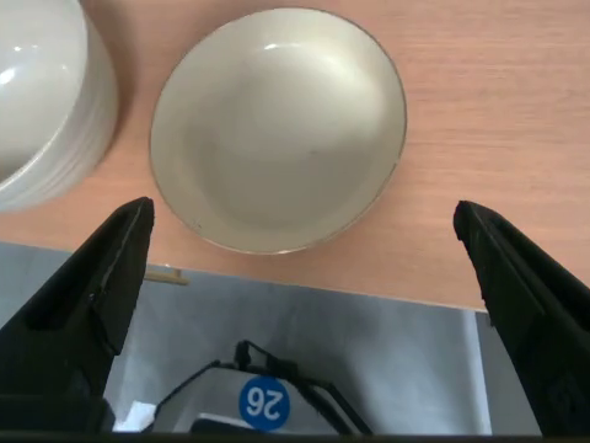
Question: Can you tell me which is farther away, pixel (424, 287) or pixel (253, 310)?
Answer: pixel (253, 310)

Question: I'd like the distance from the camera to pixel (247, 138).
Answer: about 24.3 cm

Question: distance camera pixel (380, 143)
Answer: about 22.7 cm

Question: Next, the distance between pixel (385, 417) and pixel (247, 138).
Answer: about 87.5 cm

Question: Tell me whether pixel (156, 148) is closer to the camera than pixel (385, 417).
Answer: yep

